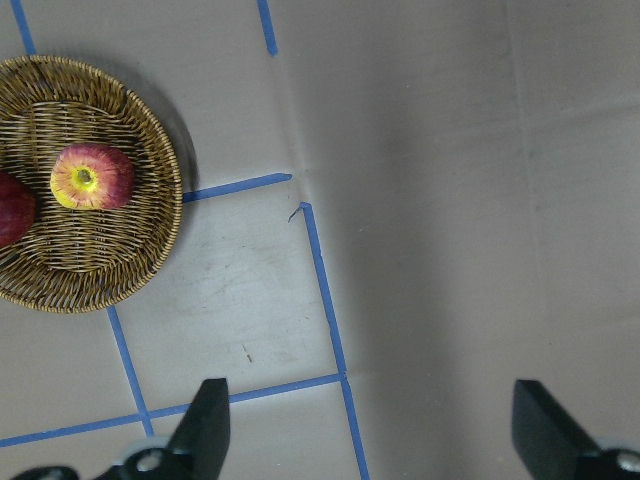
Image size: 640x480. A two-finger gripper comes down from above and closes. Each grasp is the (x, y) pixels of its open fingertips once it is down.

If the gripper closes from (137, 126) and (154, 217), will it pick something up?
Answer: No

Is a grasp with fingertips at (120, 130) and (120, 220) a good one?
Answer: Yes

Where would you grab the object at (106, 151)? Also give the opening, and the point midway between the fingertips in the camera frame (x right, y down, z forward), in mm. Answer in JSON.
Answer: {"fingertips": [[89, 133], [104, 217]], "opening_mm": 80, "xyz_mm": [-218, -61, 444]}

